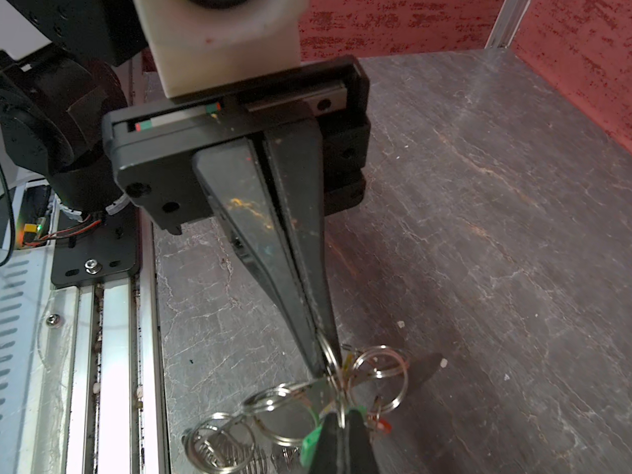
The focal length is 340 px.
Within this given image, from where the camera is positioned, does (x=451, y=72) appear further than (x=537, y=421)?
Yes

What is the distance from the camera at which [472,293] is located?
0.35 metres

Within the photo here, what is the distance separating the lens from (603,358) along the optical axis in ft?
1.04

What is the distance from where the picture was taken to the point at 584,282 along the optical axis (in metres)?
0.37

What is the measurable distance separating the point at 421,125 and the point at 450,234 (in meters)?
0.20

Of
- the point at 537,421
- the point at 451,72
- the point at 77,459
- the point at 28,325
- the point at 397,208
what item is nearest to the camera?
the point at 77,459

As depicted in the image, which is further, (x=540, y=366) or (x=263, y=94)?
(x=540, y=366)

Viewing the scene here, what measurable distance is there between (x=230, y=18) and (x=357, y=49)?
2.245 feet

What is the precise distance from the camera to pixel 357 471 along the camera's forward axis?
0.231ft

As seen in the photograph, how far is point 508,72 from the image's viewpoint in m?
0.64

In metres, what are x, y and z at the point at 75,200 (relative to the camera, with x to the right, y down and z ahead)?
(-0.221, -0.031, 0.331)

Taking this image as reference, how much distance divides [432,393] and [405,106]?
0.41 m

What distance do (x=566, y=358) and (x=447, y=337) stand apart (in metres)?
0.12

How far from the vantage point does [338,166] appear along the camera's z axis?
163 millimetres

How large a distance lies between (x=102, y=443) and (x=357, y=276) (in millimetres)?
244

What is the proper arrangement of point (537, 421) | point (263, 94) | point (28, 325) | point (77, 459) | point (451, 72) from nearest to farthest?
1. point (263, 94)
2. point (77, 459)
3. point (537, 421)
4. point (28, 325)
5. point (451, 72)

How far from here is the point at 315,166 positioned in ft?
0.39

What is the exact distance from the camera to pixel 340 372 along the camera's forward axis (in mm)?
108

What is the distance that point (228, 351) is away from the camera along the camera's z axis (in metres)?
0.30

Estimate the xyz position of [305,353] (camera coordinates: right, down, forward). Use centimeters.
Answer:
(-0.3, 3.5, 11.1)

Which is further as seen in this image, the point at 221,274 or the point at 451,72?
the point at 451,72

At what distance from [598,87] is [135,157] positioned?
0.76 metres

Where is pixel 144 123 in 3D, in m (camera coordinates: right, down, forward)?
(-0.060, -0.038, 0.125)
